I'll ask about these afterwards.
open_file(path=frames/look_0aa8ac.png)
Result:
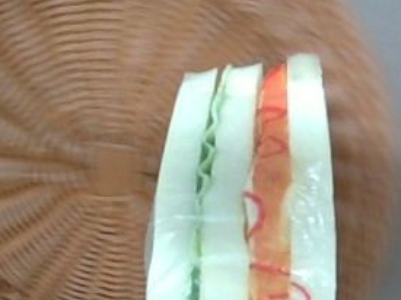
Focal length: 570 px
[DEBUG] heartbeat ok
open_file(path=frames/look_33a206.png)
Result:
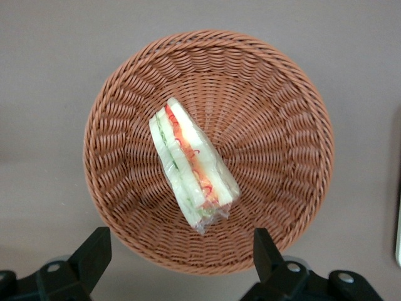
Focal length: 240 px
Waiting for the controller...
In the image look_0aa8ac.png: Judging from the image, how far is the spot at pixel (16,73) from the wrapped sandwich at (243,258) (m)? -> About 0.247 metres
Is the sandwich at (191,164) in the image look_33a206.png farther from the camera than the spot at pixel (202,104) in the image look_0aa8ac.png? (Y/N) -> Y
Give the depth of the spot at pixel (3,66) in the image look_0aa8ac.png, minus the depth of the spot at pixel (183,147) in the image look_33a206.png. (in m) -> 0.096 metres
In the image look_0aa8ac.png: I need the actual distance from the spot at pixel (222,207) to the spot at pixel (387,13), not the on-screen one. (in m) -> About 0.205 metres
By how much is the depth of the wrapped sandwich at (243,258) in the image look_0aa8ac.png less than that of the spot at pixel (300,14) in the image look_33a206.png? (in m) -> 0.171 metres
